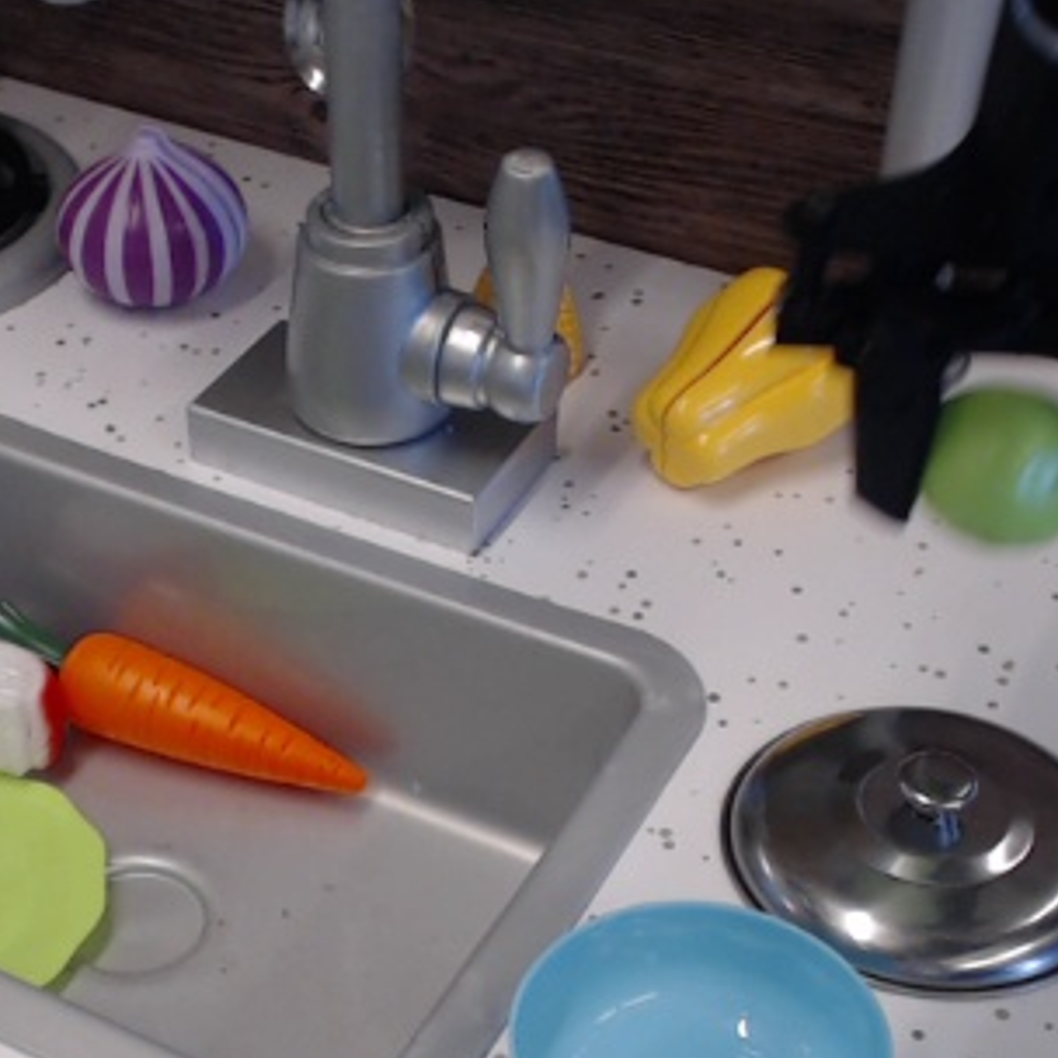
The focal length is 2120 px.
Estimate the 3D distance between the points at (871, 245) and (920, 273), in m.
0.01
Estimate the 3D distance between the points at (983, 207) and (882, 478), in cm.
5.5
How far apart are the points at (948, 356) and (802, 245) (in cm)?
3.7
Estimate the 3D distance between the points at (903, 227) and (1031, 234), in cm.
2.5
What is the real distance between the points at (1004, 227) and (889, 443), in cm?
5.0
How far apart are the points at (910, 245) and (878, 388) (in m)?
0.03
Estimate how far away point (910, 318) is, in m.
0.40
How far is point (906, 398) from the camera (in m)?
0.40
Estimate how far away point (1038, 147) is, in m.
0.36
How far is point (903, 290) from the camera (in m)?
0.40
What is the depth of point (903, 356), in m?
0.40
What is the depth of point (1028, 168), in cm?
36.6
